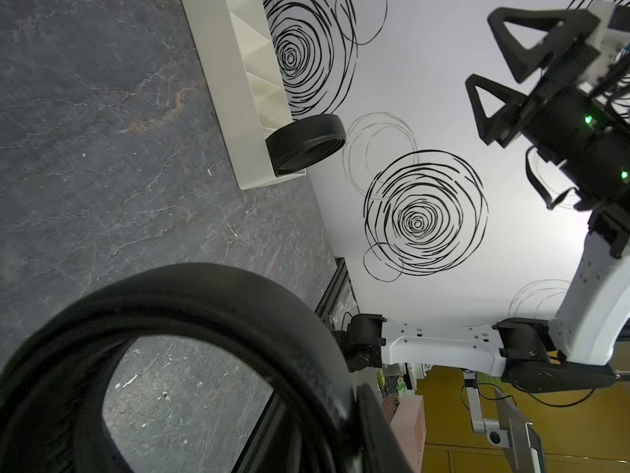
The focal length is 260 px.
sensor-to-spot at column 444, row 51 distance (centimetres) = 55.1
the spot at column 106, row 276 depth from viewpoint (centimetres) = 24.7
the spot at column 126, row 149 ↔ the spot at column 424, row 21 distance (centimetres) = 60.3
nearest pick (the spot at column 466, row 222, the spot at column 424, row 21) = spot at column 424, row 21
